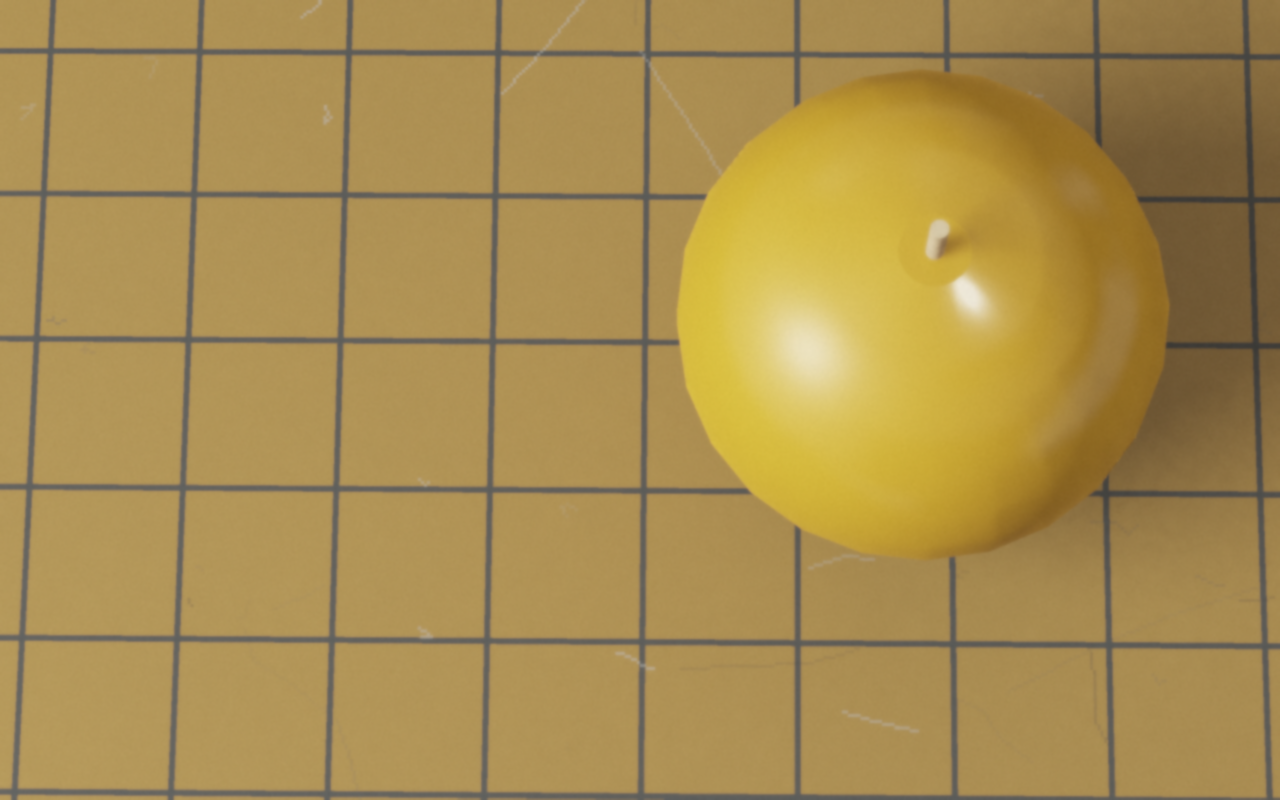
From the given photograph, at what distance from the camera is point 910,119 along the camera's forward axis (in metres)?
0.55

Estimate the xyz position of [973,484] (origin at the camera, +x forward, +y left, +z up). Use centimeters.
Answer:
(54.4, -4.6, -1.2)

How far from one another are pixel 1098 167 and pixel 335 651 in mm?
134

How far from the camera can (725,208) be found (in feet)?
1.82

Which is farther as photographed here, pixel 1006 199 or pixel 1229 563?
pixel 1229 563

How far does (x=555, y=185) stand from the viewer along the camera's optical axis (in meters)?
0.61

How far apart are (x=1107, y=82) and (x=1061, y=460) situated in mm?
87

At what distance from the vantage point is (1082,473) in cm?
55.3

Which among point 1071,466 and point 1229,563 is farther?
point 1229,563

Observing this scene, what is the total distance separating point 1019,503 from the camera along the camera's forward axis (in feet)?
1.80

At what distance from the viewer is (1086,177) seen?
0.55 m

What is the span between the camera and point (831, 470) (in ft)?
1.79

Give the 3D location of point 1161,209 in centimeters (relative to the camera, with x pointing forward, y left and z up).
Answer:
(60.6, -7.9, 2.9)

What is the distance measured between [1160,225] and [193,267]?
14.7 cm

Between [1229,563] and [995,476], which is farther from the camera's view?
[1229,563]

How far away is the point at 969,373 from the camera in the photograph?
537 millimetres

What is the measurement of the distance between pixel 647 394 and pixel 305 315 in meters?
0.05

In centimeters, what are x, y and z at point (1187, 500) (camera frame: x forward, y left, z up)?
(59.5, -8.2, -1.5)

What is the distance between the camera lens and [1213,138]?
1.997 ft

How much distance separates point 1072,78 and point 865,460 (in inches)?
3.80

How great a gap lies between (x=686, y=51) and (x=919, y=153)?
0.08m
